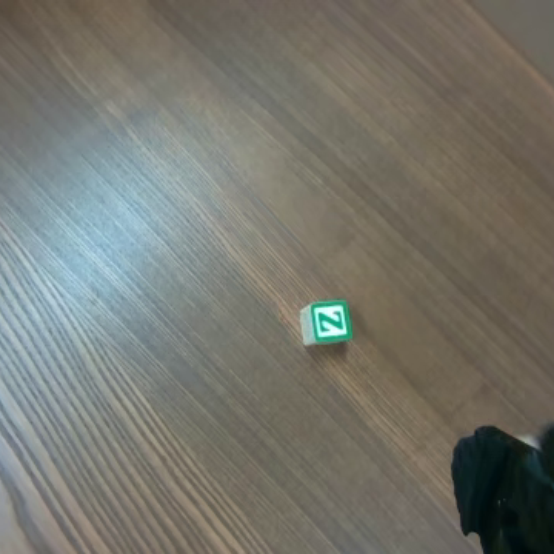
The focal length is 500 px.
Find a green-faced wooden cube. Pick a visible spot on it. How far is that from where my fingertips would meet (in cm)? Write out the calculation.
Where the fingertips would meet: at (226, 455), depth ≈ 9.5 cm
Green-faced wooden cube: at (327, 323), depth ≈ 38.2 cm
Forward = object depth − fingertip depth = 38.2 − 9.5 = 28.7 cm
Right of the fingertips ≈ 7.4 cm
Down from the fingertips ≈ 0.1 cm
Distance = √(forward² + right² + down²) = √(28.7² + 7.4² + 0.1²) = 29.6 cm
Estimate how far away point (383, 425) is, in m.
0.398
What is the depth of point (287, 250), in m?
0.426
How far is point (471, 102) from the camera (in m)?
0.490
